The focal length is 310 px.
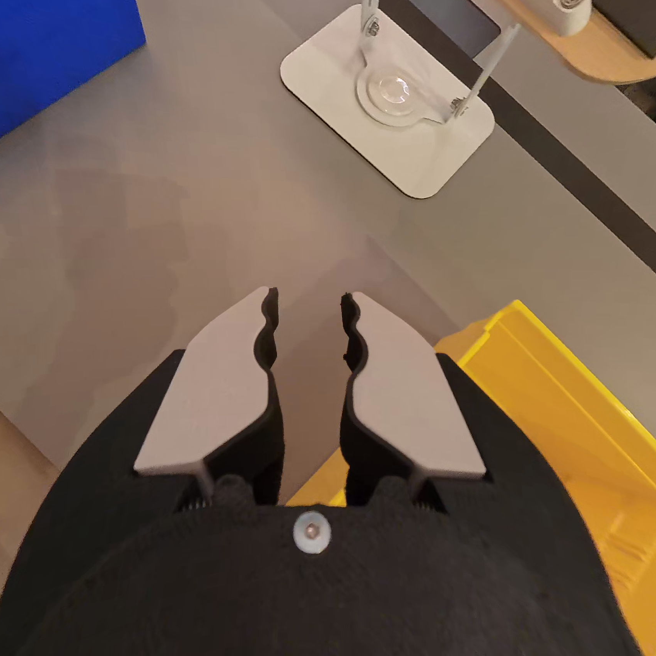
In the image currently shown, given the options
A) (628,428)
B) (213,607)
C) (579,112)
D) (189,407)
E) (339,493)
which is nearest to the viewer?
(213,607)

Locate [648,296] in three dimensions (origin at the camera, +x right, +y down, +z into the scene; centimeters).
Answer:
(37.4, -3.9, 38.5)

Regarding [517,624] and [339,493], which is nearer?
[517,624]

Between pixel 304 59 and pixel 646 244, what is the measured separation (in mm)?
463

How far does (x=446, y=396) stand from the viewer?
8.0 cm

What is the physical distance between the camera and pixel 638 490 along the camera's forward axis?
27.3cm

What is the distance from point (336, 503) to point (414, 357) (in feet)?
0.484

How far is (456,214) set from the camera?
0.354 meters

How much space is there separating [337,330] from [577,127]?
41.5 cm

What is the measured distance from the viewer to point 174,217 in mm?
292

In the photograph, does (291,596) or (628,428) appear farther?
(628,428)

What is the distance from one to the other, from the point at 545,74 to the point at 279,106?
0.356 metres

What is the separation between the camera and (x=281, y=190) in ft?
1.044

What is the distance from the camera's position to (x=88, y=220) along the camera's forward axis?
0.276 meters

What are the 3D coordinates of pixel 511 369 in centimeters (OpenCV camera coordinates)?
(15.7, 3.5, 28.0)

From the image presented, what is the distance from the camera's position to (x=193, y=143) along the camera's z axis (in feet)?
1.007

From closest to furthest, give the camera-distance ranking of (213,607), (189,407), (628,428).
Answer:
(213,607) < (189,407) < (628,428)

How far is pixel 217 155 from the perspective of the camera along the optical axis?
0.310 metres

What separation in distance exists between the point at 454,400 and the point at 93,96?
1.396 feet

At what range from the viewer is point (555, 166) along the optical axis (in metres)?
0.390

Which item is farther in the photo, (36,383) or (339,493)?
(36,383)

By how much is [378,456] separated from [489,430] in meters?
0.026

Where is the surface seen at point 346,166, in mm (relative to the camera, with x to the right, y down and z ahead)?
(19, -177, 337)
